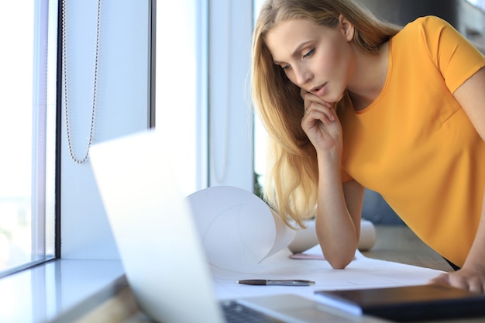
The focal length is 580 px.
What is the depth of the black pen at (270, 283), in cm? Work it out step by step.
Opposite edges: (235, 282), (314, 283)
True span across the view ≈ 14.8 cm
Span in pixels = √((314 − 235)² + (283 − 282)²) = 79 px
Distance = focal length × true span ÷ span in pixels = 580 × 14.8 ÷ 79 = 108.7 cm
